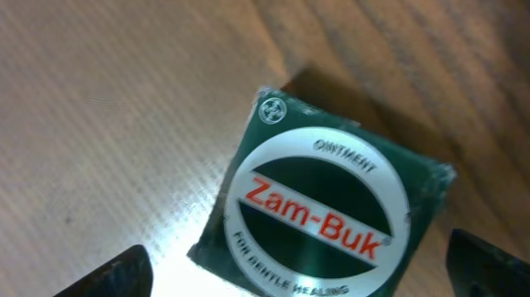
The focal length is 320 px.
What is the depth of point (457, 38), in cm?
11.2
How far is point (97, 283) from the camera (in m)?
0.07
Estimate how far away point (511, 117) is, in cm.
11.1
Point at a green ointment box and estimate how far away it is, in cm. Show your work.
Pixel: (330, 198)
Opposite edges: (227, 173), (411, 257)
Size in the image = sqrt((411 - 227)^2 + (257 - 173)^2) = 202 px
Actual size: about 6.1 cm
Depth = focal length * actual size / size in the image = 320 * 6.1 / 202 = 9.7 cm
